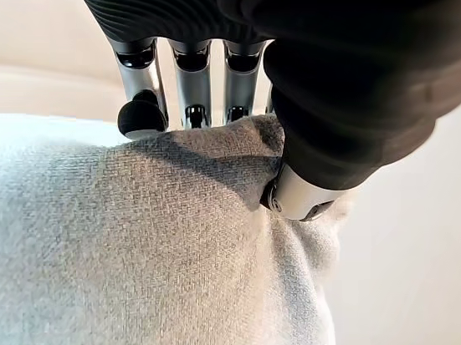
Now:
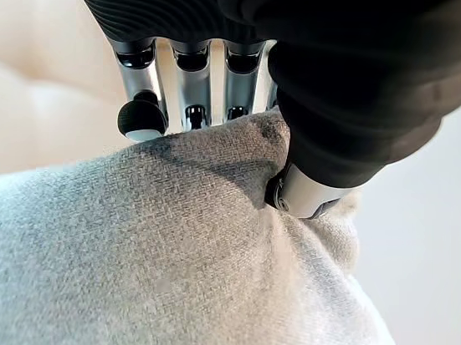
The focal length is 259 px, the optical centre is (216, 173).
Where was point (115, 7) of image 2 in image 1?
on the gripper
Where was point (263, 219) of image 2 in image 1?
moved
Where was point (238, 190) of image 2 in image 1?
moved
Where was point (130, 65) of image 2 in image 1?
on the gripper
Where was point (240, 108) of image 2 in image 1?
on the gripper
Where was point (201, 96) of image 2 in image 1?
on the gripper
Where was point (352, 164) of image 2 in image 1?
on the gripper
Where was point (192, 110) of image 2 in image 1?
on the gripper
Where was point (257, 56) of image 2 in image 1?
on the gripper
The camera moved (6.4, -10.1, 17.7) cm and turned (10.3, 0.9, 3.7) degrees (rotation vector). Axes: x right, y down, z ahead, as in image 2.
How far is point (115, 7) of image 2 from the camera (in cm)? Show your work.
Match in image 1: it moves with the camera, so can't triangulate
Depth ≈ 7.5 cm
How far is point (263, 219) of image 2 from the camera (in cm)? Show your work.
Match in image 1: it moved, so can't triangulate
Depth ≈ 10.3 cm
